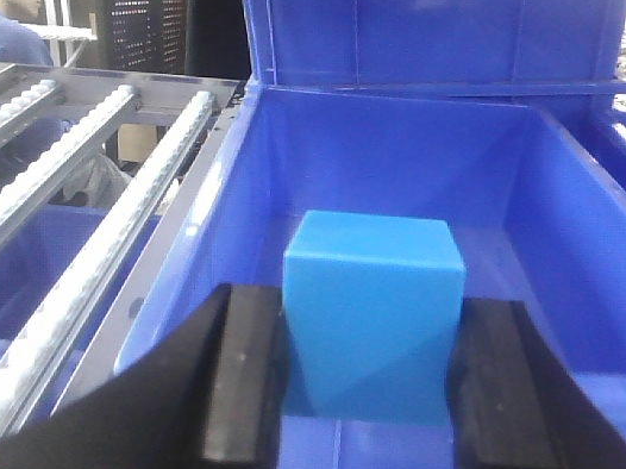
### the sky-blue cube, width
Best guess: 1.3 inches.

